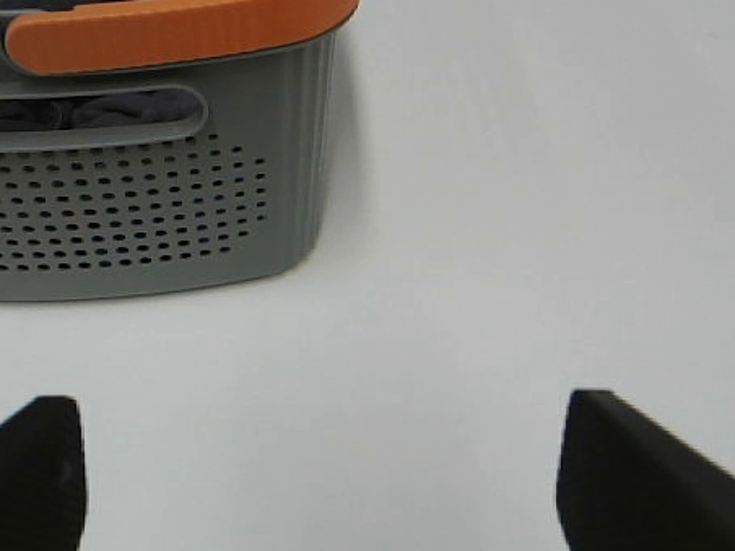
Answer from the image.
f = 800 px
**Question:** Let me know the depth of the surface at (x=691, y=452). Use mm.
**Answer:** 102 millimetres.

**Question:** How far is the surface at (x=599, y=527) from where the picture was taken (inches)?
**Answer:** 4.4 inches.

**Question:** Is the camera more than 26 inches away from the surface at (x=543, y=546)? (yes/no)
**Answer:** No.

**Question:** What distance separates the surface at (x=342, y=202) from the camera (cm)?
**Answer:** 49.8 centimetres.

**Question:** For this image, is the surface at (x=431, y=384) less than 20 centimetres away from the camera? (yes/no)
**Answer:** No.

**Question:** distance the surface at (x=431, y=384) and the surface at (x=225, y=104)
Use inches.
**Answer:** 7.1 inches.

